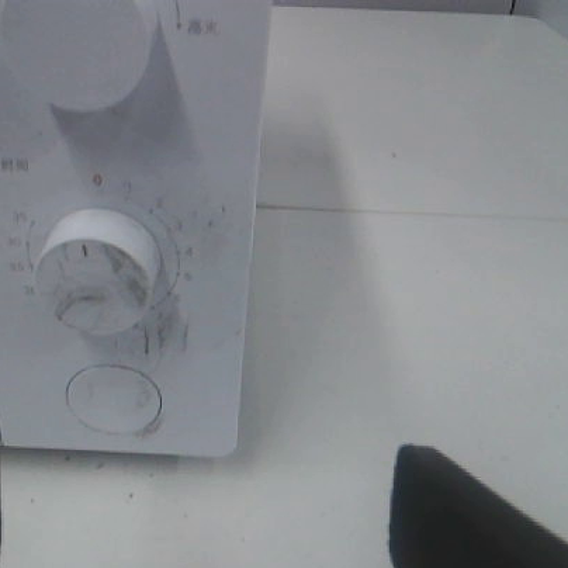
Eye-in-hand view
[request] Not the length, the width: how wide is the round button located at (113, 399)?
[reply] 1.4 in wide.
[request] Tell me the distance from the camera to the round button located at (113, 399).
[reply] Estimated at 10.3 in.
